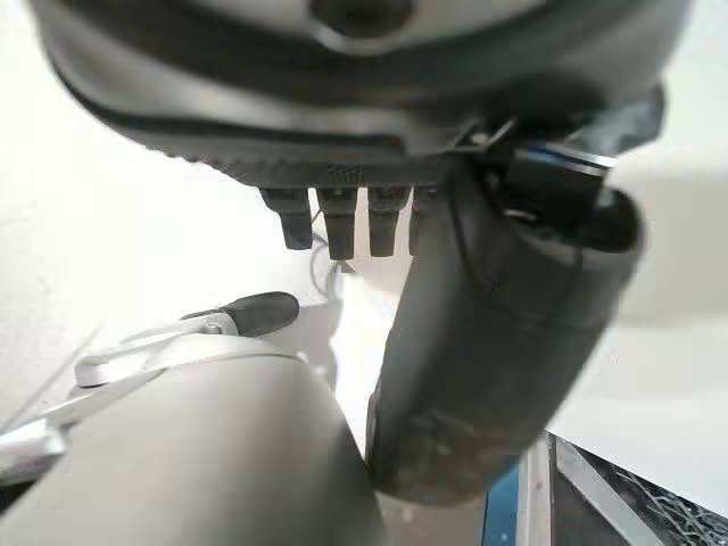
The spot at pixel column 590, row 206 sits 5.3 centimetres from the camera.
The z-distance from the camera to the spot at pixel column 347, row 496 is 8.3 centimetres.
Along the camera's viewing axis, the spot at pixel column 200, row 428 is 8.5 centimetres out.
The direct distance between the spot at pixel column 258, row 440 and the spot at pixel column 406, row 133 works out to 7.6 centimetres.
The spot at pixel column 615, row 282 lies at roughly 5.1 centimetres from the camera.
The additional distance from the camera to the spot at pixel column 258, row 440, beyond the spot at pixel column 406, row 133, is 2.8 centimetres.
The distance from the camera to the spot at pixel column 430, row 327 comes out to 6.1 centimetres.
